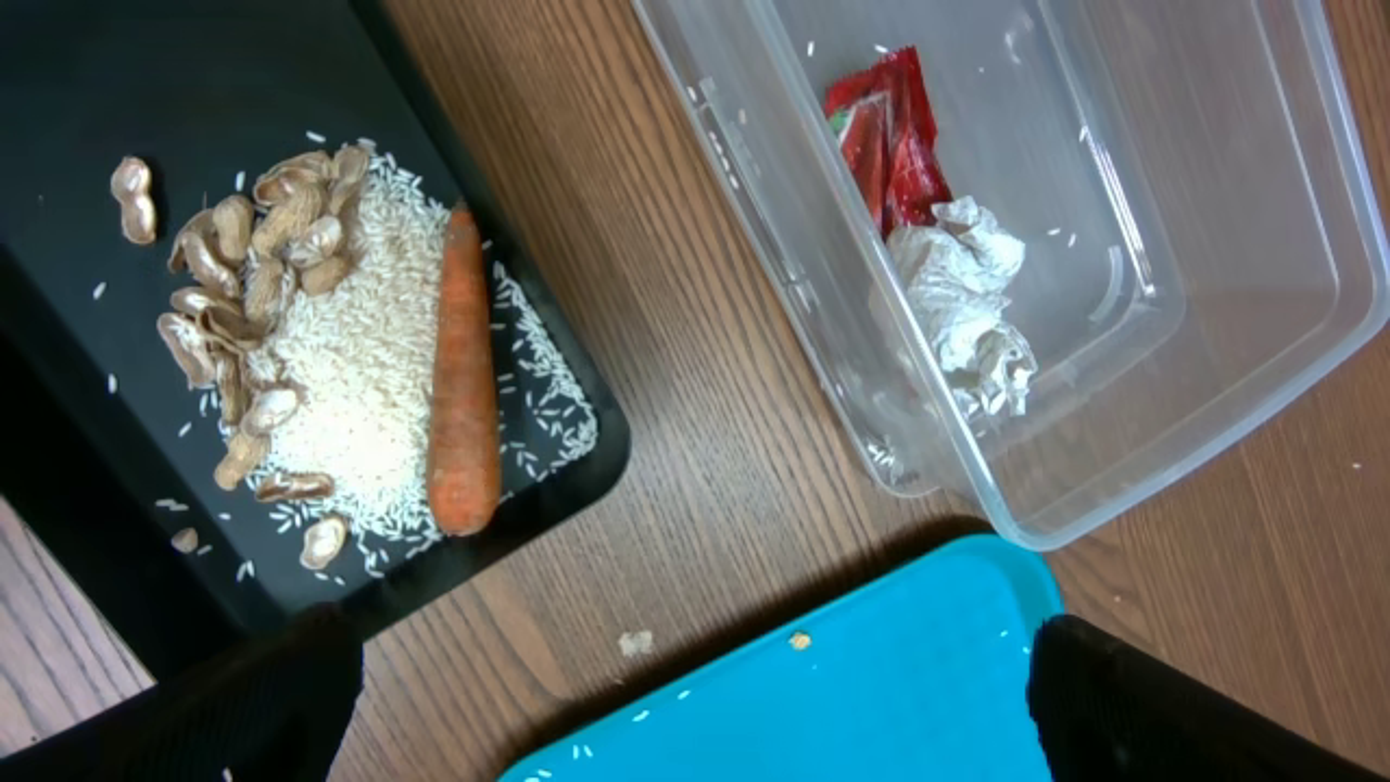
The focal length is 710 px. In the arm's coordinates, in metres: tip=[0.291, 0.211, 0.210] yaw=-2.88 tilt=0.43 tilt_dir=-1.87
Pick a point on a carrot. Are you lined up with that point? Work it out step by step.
Carrot: pixel (465, 463)
Spot straight below the gripper: (578, 426)
Offset right in the image ≈ -0.044 m
Offset up in the image ≈ -0.009 m
Image right, in the arm's axes = (cos(yaw), sin(yaw)) = (cos(-2.88), sin(-2.88)) = (-0.966, -0.259)
Image up, in the arm's axes = (-sin(yaw), cos(yaw)) = (0.259, -0.966)
Move = offset right * image right + offset up * image up = -0.044 * (-0.966, -0.259) + (-0.009) * (0.259, -0.966) = (0.040, 0.020) m
Target = tip + move = (0.291, 0.211) + (0.040, 0.020) = (0.331, 0.231) m
Length of the move = sqrt(0.040^2 + 0.020^2) = 0.045 m
Lined up (within 0.02 m)? 0.045 >= 0.02, so no
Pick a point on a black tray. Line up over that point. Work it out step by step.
Black tray: pixel (190, 85)
Spot straight below the gripper: (578, 426)
Offset right in the image ≈ -0.140 m
Offset up in the image ≈ 0.128 m
Image right, in the arm's axes = (cos(yaw), sin(yaw)) = (cos(-2.88), sin(-2.88)) = (-0.966, -0.259)
Image up, in the arm's axes = (-sin(yaw), cos(yaw)) = (0.259, -0.966)
Move = offset right * image right + offset up * image up = -0.140 * (-0.966, -0.259) + 0.128 * (0.259, -0.966) = (0.168, -0.087) m
Target = tip + move = (0.291, 0.211) + (0.168, -0.087) = (0.459, 0.124) m
Length of the move = sqrt(0.168^2 + (-0.087)^2) = 0.189 m
Already lined up (within 0.02 m)? 0.189 >= 0.02, so no
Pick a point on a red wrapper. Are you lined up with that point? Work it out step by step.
Red wrapper: pixel (880, 118)
Spot straight below the gripper: (578, 426)
Offset right in the image ≈ 0.121 m
Offset up in the image ≈ 0.129 m
Image right, in the arm's axes = (cos(yaw), sin(yaw)) = (cos(-2.88), sin(-2.88)) = (-0.966, -0.259)
Image up, in the arm's axes = (-sin(yaw), cos(yaw)) = (0.259, -0.966)
Move = offset right * image right + offset up * image up = 0.121 * (-0.966, -0.259) + 0.129 * (0.259, -0.966) = (-0.083, -0.156) m
Target = tip + move = (0.291, 0.211) + (-0.083, -0.156) = (0.208, 0.055) m
Length of the move = sqrt((-0.083)^2 + (-0.156)^2) = 0.177 m
Lined up (within 0.02 m)? 0.177 >= 0.02, so no
